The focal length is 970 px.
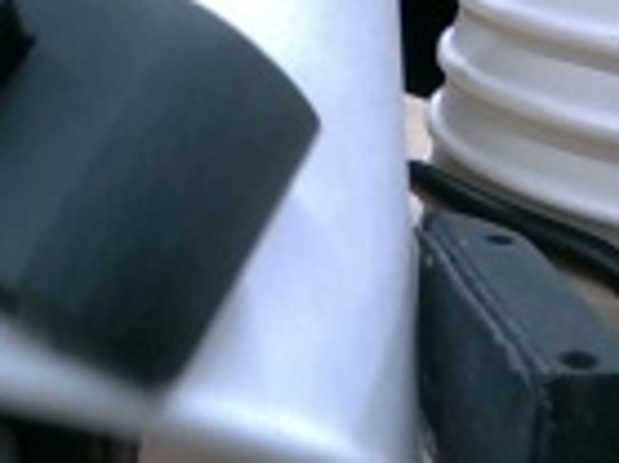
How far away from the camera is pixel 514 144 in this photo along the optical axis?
169 millimetres

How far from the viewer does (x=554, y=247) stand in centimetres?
16.2

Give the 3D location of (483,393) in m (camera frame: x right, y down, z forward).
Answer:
(0.015, 0.014, 0.087)

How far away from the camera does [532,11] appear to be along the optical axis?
0.528ft

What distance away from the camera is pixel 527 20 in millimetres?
161

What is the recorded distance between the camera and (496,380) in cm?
8.3

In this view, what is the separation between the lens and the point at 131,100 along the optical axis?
0.08 meters

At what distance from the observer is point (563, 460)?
77 millimetres

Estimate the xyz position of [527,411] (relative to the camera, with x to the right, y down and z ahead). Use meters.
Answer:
(0.017, 0.014, 0.077)

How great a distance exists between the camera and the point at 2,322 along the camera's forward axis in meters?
0.08

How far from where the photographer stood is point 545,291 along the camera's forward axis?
0.296 feet

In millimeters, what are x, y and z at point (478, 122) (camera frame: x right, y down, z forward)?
(29, -19, 174)
